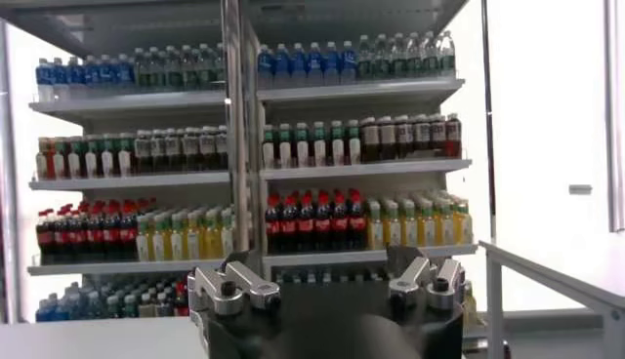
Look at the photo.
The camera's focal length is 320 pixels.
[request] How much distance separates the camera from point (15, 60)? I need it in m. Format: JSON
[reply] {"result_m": 1.97}
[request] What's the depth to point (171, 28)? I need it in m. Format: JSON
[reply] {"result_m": 1.50}
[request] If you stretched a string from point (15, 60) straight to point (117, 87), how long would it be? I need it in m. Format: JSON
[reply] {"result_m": 1.17}
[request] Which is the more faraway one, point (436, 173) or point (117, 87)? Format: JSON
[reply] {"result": "point (436, 173)"}
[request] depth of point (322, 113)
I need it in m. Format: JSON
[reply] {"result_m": 1.63}
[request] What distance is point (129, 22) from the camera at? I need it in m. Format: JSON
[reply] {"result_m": 1.47}
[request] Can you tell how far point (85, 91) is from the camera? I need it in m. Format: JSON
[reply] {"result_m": 1.41}
